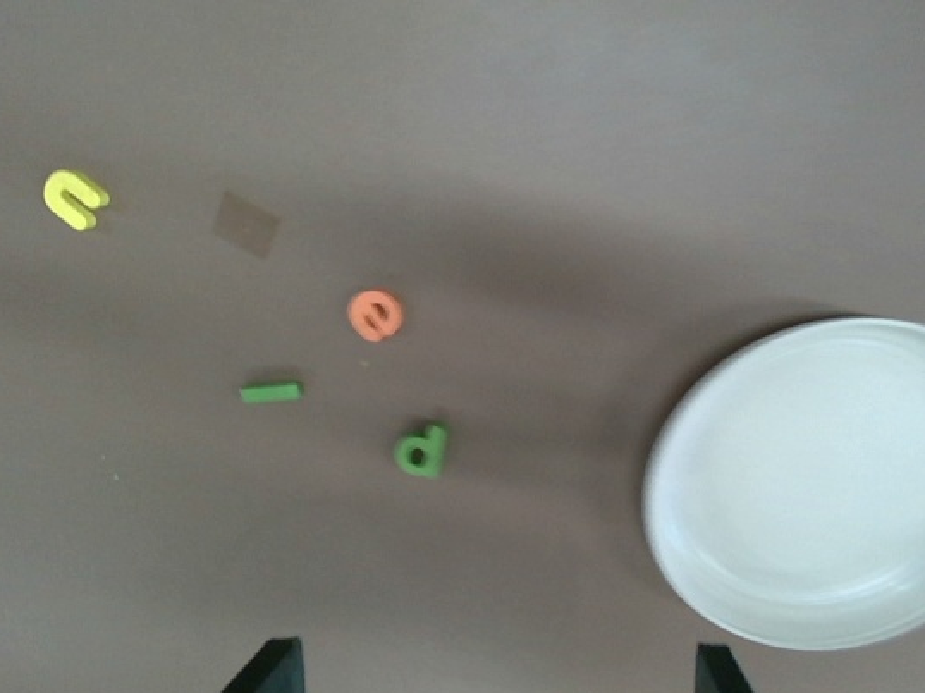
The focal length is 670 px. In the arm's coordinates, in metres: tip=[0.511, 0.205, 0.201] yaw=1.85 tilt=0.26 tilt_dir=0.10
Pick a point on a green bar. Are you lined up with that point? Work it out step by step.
Green bar: at (257, 394)
Going straight down, the gripper lands at: (542, 385)
Error right in the picture ≈ -0.158 m
Error up in the picture ≈ -0.006 m
Picture right, in the arm's axes = (cos(yaw), sin(yaw)) = (cos(1.85), sin(1.85)) = (-0.276, 0.961)
Picture up, in the arm's axes = (-sin(yaw), cos(yaw)) = (-0.961, -0.276)
Move = error right · picture right + error up · picture up = -0.158 · (-0.276, 0.961) + (-0.006) · (-0.961, -0.276) = (0.049, -0.150) m
New position = tip + move = (0.511, 0.205) + (0.049, -0.150) = (0.560, 0.055) m
Length of the move = √(0.049² + (-0.150)²) = 0.158 m
Lined up (within 0.02 m)? 0.158 ≥ 0.02, so no
